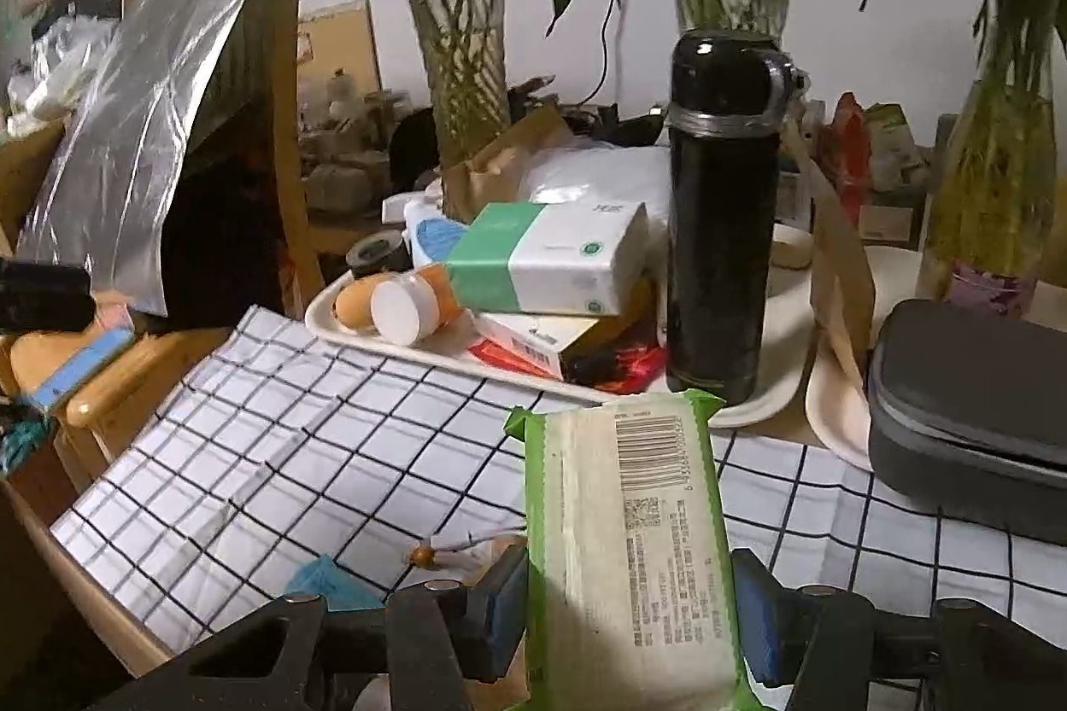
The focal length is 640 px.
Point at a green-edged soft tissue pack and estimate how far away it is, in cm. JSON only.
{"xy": [537, 259], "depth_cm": 43.0}
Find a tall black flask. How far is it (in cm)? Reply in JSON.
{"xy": [732, 82], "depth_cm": 29.5}
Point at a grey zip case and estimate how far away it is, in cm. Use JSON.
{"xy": [1017, 425], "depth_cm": 29.5}
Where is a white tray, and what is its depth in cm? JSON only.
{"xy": [789, 325], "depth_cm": 49.1}
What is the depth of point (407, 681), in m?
0.067
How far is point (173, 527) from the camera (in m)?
0.359
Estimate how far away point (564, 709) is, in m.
0.108
